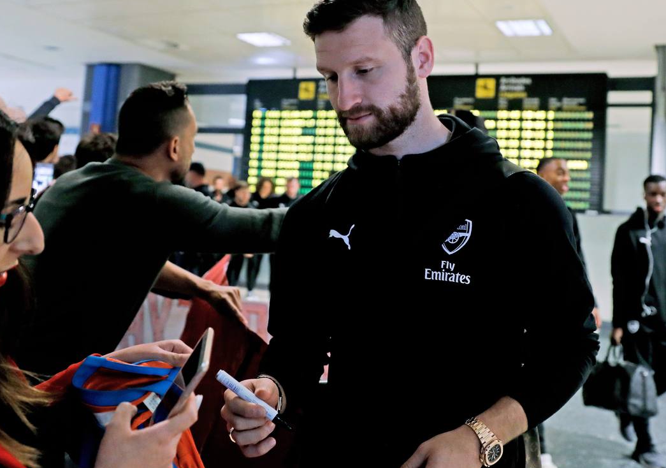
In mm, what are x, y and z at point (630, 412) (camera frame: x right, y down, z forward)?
(1688, 1010, 3831)

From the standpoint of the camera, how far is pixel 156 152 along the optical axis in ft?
7.55

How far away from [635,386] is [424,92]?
314cm

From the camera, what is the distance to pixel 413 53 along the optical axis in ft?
4.57

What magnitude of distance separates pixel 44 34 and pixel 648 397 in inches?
351

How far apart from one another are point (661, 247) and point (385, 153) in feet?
12.1

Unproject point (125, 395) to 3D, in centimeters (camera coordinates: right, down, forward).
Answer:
(-32, 25, 104)

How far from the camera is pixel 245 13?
764 cm

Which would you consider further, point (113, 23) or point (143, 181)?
point (113, 23)

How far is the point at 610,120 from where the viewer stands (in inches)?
435

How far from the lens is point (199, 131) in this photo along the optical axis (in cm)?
1124

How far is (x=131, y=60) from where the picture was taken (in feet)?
36.3

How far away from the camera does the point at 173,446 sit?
92 cm

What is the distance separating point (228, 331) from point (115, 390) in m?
1.07

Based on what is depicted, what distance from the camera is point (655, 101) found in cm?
815

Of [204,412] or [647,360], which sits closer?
[204,412]

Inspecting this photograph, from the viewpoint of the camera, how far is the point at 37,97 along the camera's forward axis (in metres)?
14.0

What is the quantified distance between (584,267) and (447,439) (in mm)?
463

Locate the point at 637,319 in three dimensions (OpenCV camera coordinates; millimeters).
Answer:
(1925, 539, 4282)

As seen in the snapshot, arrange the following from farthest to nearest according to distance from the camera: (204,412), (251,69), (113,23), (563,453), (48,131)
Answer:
1. (251,69)
2. (113,23)
3. (563,453)
4. (48,131)
5. (204,412)

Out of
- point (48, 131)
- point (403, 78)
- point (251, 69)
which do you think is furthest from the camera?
point (251, 69)

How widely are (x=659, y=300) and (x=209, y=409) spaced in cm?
330

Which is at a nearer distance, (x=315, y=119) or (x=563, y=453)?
(x=563, y=453)
